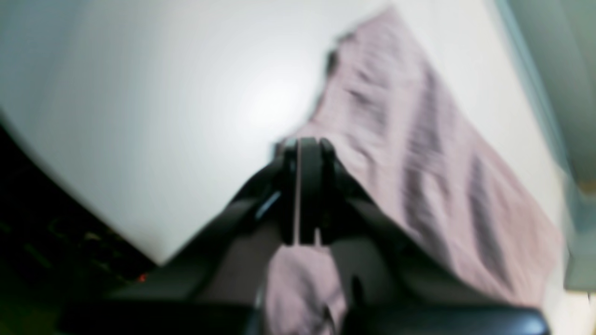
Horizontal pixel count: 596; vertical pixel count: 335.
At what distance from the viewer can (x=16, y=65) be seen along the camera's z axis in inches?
6.02

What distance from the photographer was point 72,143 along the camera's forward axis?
0.16m

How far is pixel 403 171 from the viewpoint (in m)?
0.31

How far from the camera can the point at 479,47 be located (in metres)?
0.45

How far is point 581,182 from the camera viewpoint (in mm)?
634

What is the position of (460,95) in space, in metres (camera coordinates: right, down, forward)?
(0.248, -0.118, 0.397)

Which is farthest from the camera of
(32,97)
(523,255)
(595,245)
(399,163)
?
(595,245)

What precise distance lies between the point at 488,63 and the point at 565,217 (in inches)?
15.23

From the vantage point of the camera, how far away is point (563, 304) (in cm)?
47.6

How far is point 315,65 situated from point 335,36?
5.2 centimetres

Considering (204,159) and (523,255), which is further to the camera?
(523,255)

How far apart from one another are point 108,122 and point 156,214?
0.234 ft

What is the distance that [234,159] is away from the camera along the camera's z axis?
213mm

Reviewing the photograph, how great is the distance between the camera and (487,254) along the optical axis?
0.38 metres

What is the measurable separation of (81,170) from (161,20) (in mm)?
128

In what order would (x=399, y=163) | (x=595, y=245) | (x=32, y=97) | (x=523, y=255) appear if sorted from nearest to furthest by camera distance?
(x=32, y=97), (x=399, y=163), (x=523, y=255), (x=595, y=245)

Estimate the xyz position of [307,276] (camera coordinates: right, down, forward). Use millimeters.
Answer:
(4, 98, 234)

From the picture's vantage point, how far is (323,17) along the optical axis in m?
0.28

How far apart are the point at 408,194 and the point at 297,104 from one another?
0.17 m

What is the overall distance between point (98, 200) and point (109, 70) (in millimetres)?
91

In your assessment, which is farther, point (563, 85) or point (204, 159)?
point (563, 85)

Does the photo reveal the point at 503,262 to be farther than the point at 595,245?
No

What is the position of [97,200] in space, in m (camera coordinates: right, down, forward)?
(-0.135, 0.020, 0.165)
